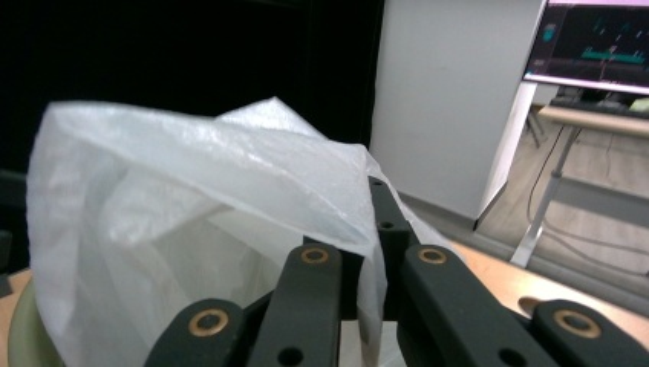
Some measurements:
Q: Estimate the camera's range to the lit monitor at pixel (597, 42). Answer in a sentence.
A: The camera's distance to the lit monitor at pixel (597, 42) comes out to 1.41 meters.
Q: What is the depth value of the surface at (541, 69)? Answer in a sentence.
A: The depth of the surface at (541, 69) is 1.53 meters.
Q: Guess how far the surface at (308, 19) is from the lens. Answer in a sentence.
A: As far as I can tell, the surface at (308, 19) is 1.44 meters from the camera.
